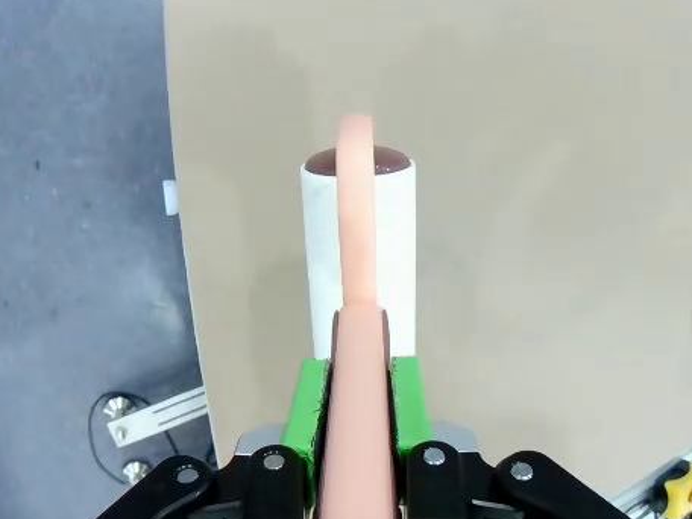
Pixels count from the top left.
The estimated depth of the surface at (418, 246) from the camera is 34.4 centimeters.
The direct distance between the surface at (249, 114) and the surface at (547, 275) works out to 24.3 centimeters.
The range from the camera to the surface at (662, 185) is 43.1 centimeters.
From where the picture was taken, the surface at (547, 275) is about 39.1 centimeters away.
The direct distance between the surface at (662, 185) and the surface at (374, 371) works out to 41.1 centimeters.
